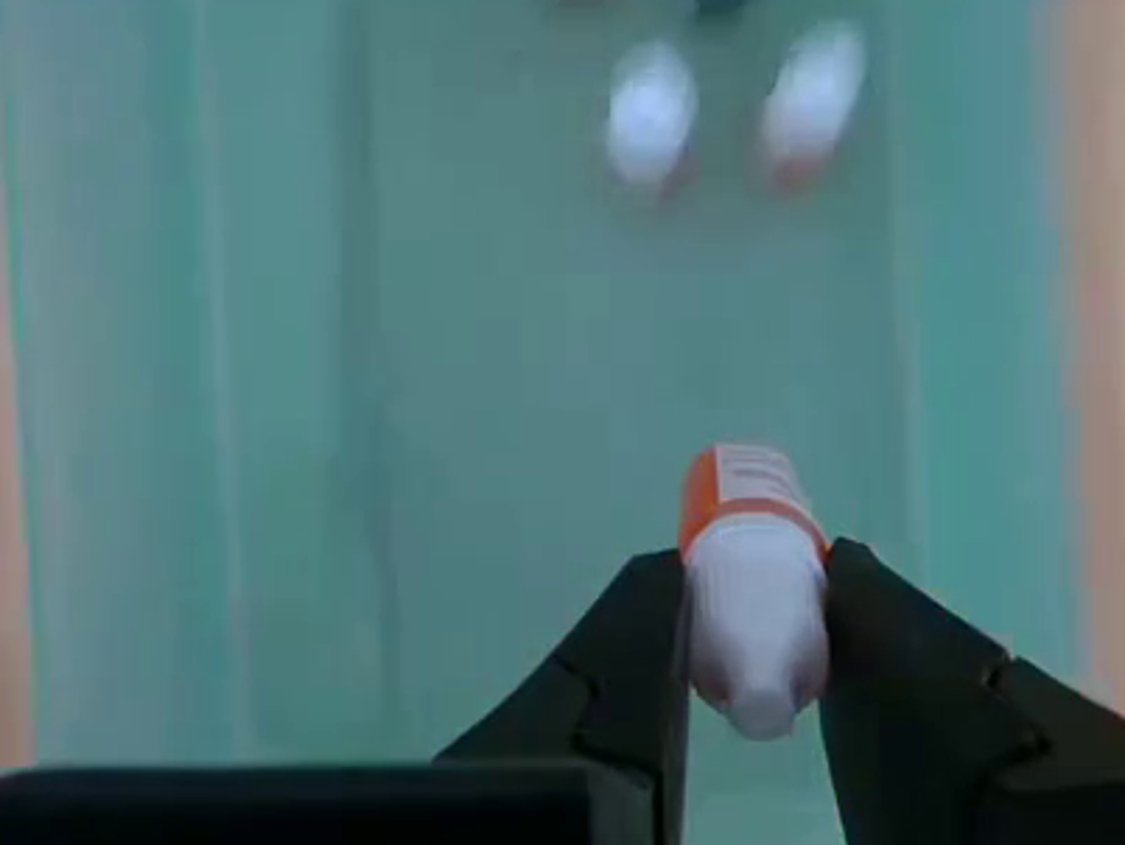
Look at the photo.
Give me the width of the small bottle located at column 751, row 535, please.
In reality, the small bottle located at column 751, row 535 is 1.3 cm wide.
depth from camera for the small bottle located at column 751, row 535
The small bottle located at column 751, row 535 has a depth from the camera of 9.7 cm.
